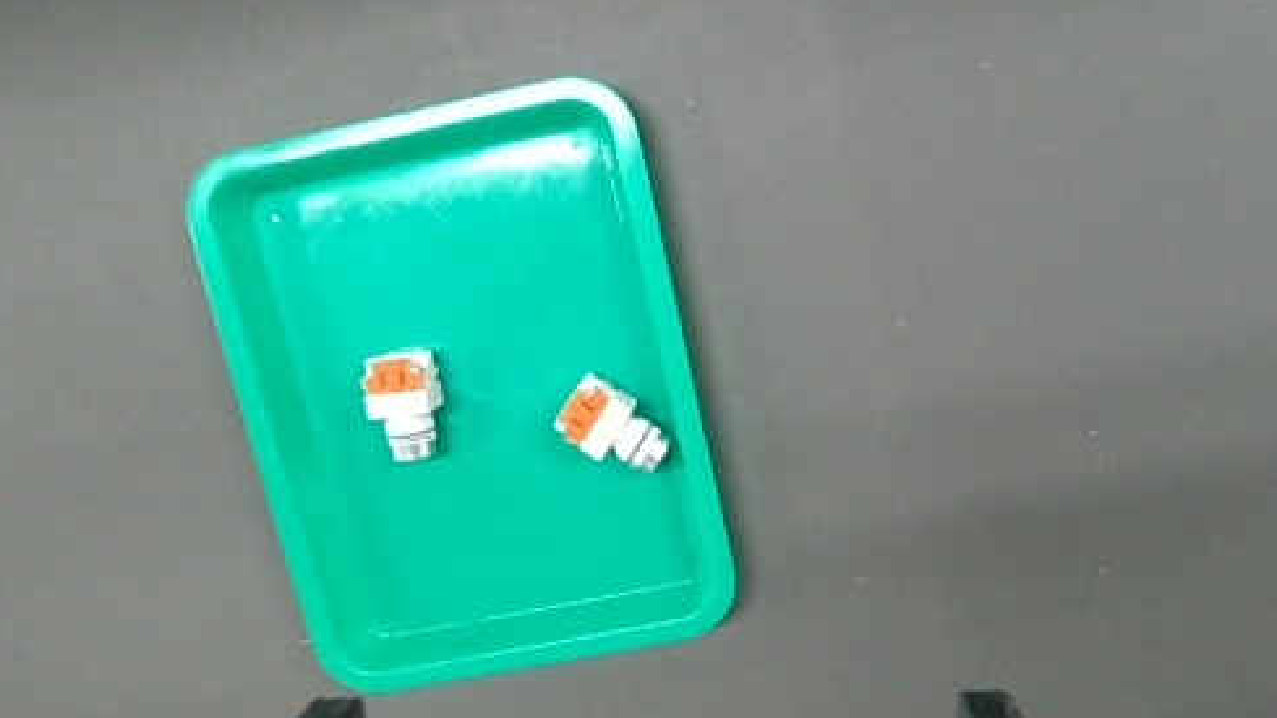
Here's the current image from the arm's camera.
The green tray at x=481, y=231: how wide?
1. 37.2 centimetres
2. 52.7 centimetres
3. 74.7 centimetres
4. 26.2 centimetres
4
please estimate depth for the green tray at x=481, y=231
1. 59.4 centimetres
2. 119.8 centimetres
1
